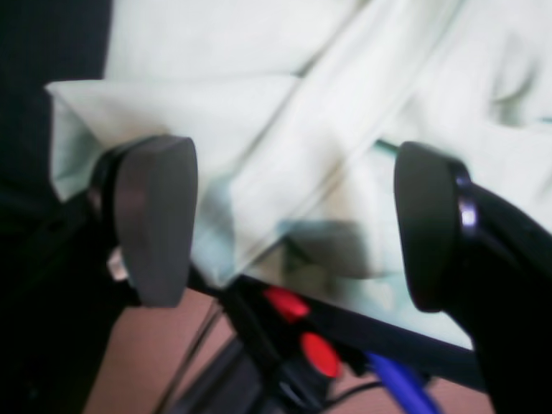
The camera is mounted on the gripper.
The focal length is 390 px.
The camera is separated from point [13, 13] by 0.223 metres.
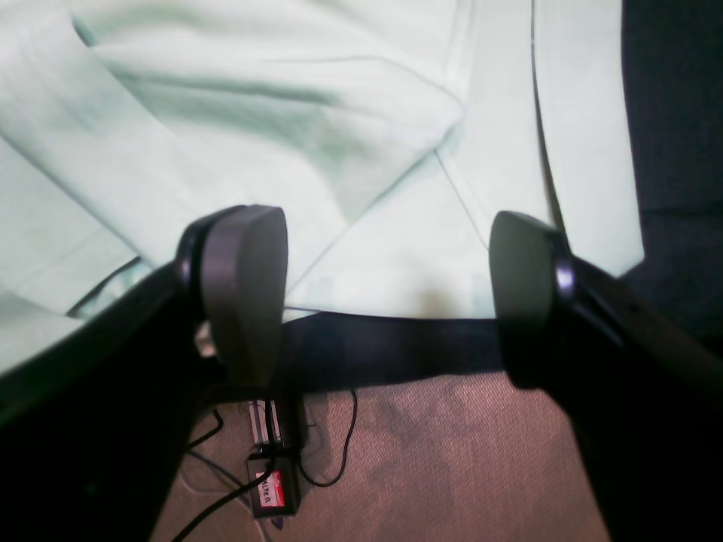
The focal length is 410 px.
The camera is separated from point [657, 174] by 0.185 metres.
